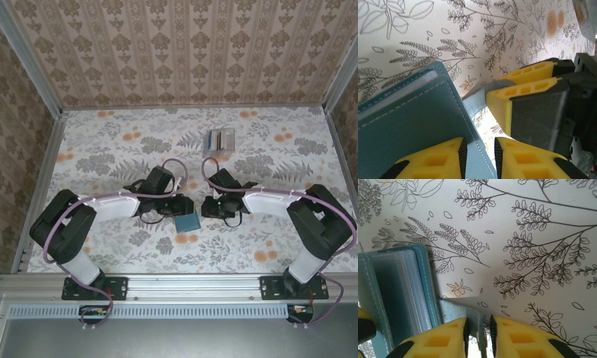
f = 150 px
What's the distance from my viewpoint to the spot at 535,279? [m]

0.076 m

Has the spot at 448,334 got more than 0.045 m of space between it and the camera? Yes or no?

yes

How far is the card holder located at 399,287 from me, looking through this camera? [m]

0.090 m

